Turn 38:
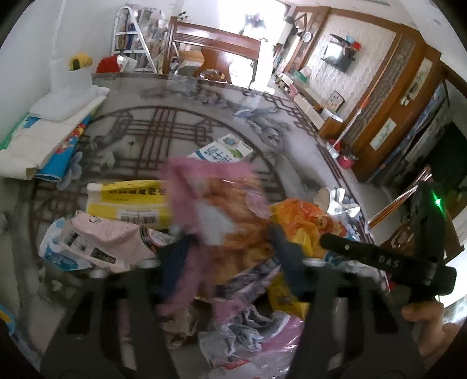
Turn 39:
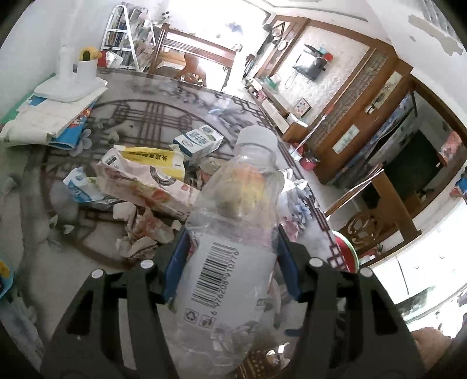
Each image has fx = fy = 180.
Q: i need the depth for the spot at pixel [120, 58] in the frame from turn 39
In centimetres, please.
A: about 65.3 cm
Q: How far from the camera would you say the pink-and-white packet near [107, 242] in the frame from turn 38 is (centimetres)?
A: about 10.2 cm
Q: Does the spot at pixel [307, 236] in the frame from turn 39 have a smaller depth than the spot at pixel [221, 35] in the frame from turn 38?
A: yes
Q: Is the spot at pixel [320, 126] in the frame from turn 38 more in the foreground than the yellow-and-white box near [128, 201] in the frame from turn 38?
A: no
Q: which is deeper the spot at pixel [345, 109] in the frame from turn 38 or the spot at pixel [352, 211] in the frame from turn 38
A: the spot at pixel [345, 109] in the frame from turn 38
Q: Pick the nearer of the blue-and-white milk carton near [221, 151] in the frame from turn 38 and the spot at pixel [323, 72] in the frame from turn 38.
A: the blue-and-white milk carton near [221, 151] in the frame from turn 38
